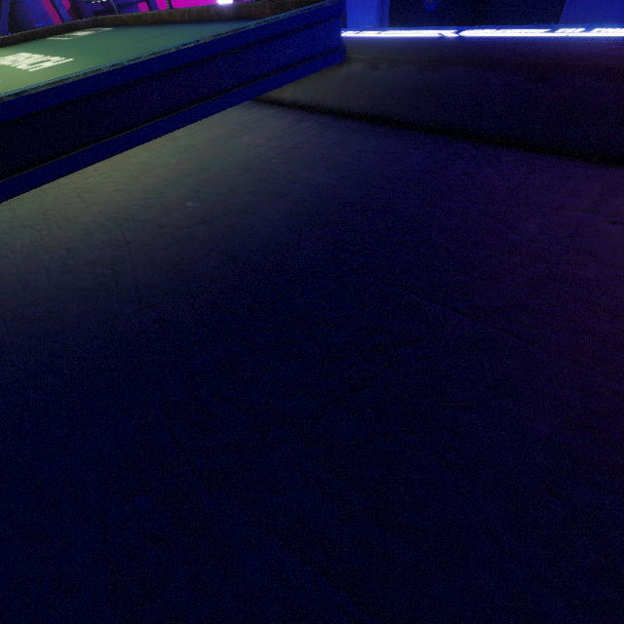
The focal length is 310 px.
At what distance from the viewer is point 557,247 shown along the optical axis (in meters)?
1.50

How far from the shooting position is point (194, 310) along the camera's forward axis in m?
1.53

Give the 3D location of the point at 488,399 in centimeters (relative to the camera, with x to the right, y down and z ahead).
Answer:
(60, 30, 106)

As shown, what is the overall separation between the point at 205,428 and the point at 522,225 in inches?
70.7

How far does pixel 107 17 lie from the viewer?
6129 mm

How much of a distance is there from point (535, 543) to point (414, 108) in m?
2.94

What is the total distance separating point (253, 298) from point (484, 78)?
7.83ft

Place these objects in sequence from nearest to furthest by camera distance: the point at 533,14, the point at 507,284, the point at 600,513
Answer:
the point at 600,513 → the point at 507,284 → the point at 533,14

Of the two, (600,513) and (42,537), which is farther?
(42,537)

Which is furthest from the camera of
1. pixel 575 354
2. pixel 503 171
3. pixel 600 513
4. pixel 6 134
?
pixel 503 171

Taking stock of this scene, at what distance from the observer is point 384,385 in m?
1.14

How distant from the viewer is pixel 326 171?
7.64 feet

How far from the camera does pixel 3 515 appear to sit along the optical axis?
1.02 meters

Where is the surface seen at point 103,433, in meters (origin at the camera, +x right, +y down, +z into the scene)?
(-0.78, 0.45, 1.16)

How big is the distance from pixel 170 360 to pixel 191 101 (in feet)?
6.16

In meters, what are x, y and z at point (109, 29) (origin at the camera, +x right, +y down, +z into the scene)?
(-3.61, -5.03, 5.56)

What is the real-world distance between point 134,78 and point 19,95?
0.58 meters

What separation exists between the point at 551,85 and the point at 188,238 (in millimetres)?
2572

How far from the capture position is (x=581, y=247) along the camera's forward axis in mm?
1478

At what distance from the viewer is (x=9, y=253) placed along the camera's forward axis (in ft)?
6.99

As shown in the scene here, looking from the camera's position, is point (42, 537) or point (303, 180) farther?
point (303, 180)

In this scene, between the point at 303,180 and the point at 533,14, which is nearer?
the point at 303,180

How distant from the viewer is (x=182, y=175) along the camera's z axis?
262 cm
